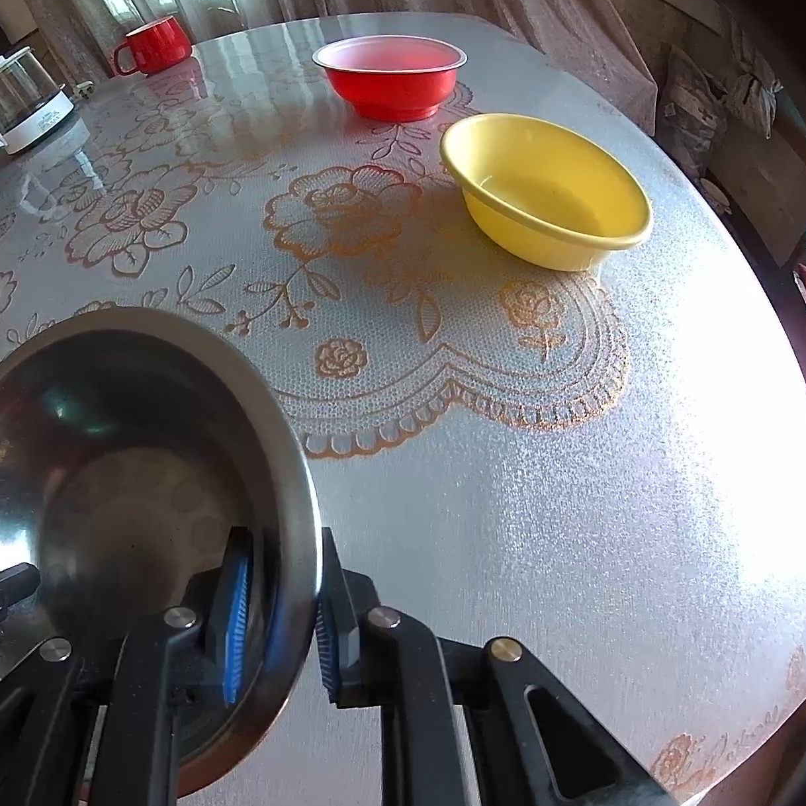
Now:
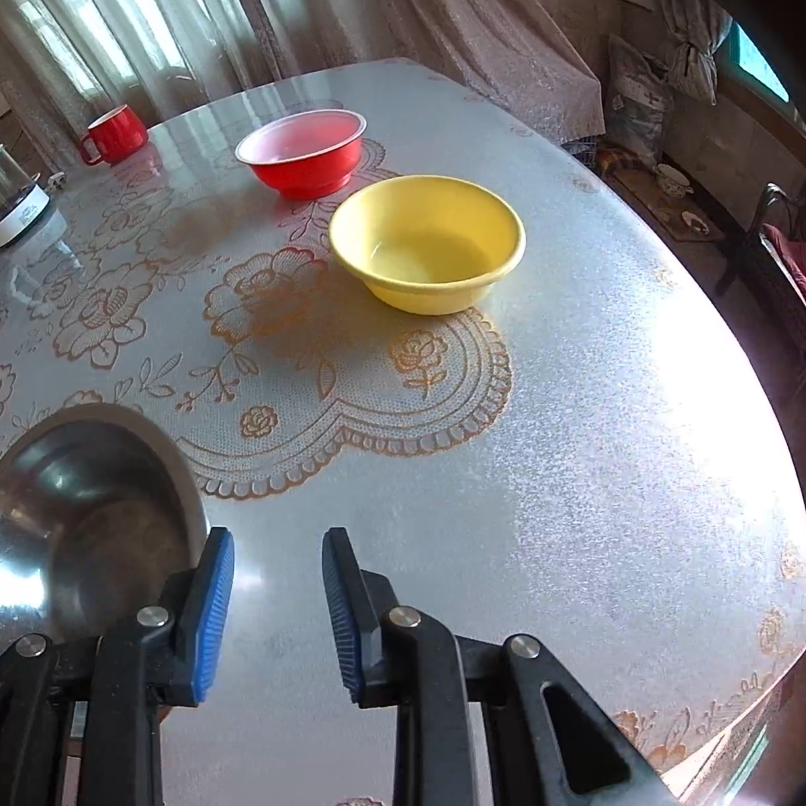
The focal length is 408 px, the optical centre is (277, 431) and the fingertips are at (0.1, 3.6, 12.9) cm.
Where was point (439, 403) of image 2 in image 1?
[558, 370]
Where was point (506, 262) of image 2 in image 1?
[639, 229]
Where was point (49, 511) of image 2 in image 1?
[47, 449]
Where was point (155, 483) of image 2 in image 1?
[193, 425]
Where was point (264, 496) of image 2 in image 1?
[347, 457]
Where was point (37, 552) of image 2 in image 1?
[26, 502]
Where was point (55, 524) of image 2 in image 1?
[52, 466]
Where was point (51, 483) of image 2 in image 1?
[52, 412]
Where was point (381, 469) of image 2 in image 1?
[495, 440]
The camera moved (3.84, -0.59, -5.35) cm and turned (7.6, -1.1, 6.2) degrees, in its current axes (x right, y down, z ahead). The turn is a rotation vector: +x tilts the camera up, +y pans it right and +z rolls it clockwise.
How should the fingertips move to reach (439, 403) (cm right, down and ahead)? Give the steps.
Same point in image 1: (558, 370)
Lens distortion: too large to triangulate
Depth by eye ≈ 19.9 cm
Right of the camera ≈ 8.4 cm
Down from the camera ≈ -1.5 cm
Offset = (right, down, depth) - fingertips = (8.4, -1.5, 19.9) - (0.1, 3.6, 12.9) = (8.3, -5.1, 7.0) cm
Would closing now pinch that exact spot? no
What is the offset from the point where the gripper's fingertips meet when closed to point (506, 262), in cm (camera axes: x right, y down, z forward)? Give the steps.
Same point in image 1: (639, 229)
Lens distortion: too large to triangulate
Depth by eye ≈ 17.4 cm
Right of the camera ≈ 11.9 cm
Down from the camera ≈ -8.8 cm
Offset = (right, down, depth) - fingertips = (11.9, -8.8, 17.4) - (0.1, 3.6, 12.9) = (11.8, -12.4, 4.5) cm
Would closing now pinch that exact spot? no
